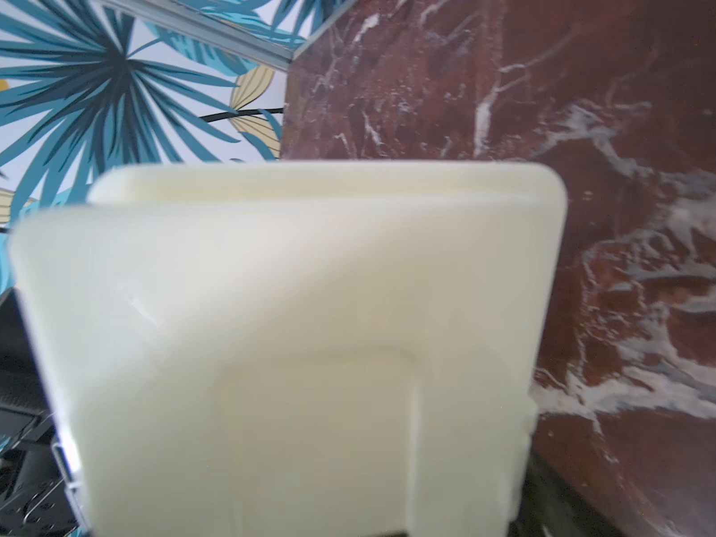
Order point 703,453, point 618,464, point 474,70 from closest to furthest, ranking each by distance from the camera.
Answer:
point 703,453
point 618,464
point 474,70

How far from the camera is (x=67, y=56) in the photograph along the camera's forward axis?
45.5cm

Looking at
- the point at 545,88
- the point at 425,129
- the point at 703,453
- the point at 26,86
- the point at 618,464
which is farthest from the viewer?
the point at 26,86

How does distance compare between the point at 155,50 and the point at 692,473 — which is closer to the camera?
the point at 692,473

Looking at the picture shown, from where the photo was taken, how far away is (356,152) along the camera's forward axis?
13.70 inches

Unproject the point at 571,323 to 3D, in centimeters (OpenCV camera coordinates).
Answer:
(11.2, 2.7, 16.2)

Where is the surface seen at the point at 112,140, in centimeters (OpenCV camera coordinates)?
(-42.5, -20.6, 50.5)

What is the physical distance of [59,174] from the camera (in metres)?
0.478

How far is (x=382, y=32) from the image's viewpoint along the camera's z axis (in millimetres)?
314

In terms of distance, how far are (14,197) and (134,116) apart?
0.215 meters

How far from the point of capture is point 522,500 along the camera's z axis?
0.070 meters

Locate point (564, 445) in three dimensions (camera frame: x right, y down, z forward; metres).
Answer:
(0.109, 0.087, 0.163)

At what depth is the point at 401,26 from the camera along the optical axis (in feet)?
0.948

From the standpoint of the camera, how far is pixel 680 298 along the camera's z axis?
129 millimetres

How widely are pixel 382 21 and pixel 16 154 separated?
0.576m

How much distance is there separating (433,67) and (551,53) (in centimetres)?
9.9

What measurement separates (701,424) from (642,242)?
7.1 centimetres

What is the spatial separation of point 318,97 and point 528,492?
1.583 feet

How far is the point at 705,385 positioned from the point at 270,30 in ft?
2.114

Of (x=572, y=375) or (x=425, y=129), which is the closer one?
(x=572, y=375)

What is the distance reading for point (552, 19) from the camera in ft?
0.571

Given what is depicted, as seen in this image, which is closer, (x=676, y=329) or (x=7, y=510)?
(x=676, y=329)

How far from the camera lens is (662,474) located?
5.20 inches
